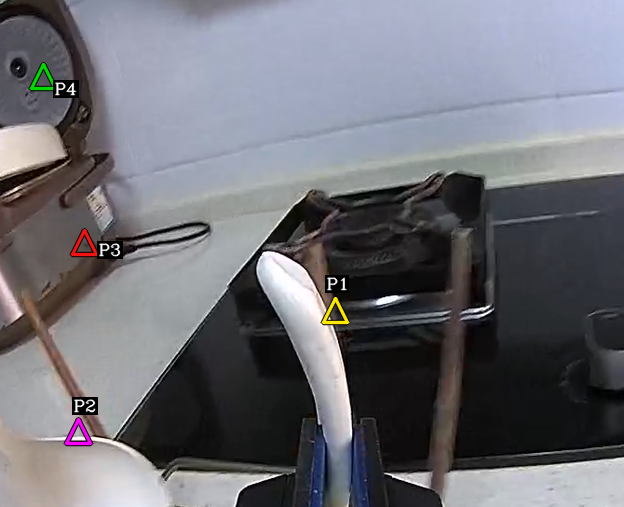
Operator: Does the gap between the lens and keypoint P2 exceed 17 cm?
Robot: yes
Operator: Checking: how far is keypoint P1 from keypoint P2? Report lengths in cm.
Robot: 23.7 cm
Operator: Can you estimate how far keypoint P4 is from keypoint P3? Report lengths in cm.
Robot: 28.8 cm
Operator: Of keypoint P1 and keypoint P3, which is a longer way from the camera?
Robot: keypoint P3
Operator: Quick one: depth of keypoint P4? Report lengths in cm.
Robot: 78.9 cm
